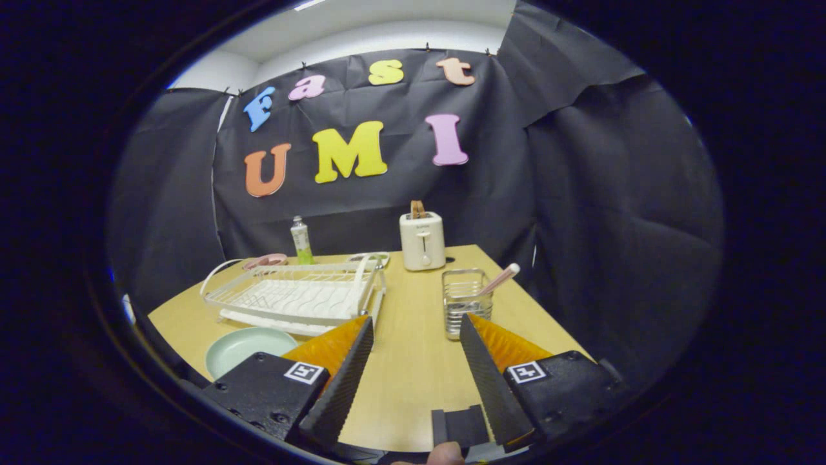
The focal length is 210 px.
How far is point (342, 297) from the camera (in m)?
0.409
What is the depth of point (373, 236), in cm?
88.4
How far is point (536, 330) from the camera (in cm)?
26.3
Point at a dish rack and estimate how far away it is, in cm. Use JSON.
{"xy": [299, 299], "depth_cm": 39.5}
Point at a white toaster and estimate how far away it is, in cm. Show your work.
Pixel: (423, 233)
Opposite edges: (401, 243), (443, 239)
Size in pixels = √((443 - 401)² + (243 - 239)²) = 42 px
True size ≈ 11.6 cm
Distance from the camera = focal length · true size / size in pixels = 210 · 11.6 / 42 = 58.0 cm
